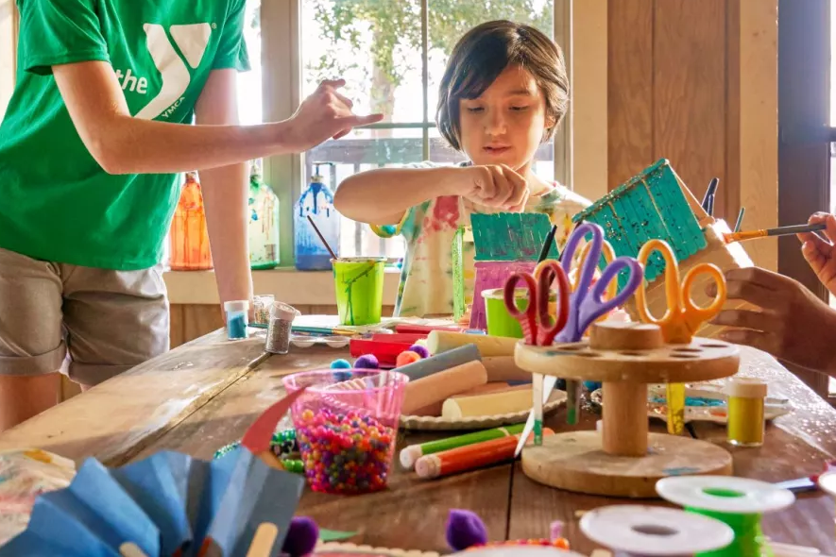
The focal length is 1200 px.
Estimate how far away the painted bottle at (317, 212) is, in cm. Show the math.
Edges: (317, 166), (315, 270)
True size ≈ 29.7 cm
Size in pixels = √((317 - 315)² + (270 - 166)²) = 104 px
Depth = focal length · true size / size in pixels = 1200 · 29.7 / 104 = 342.7 cm
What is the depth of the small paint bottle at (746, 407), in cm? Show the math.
Edges: (746, 376), (746, 447)
True size ≈ 6.4 cm
Size in pixels = 447 - 376 = 71 px
Depth = focal length · true size / size in pixels = 1200 · 6.4 / 71 = 108.2 cm
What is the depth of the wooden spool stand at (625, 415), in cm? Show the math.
Edges: (514, 357), (740, 357)
True size ≈ 17.8 cm
Size in pixels = 740 - 514 = 226 px
Depth = focal length · true size / size in pixels = 1200 · 17.8 / 226 = 94.5 cm
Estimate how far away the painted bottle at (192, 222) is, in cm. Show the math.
Edges: (189, 174), (189, 270)
True size ≈ 28.3 cm
Size in pixels = 270 - 174 = 96 px
Depth = focal length · true size / size in pixels = 1200 · 28.3 / 96 = 353.8 cm
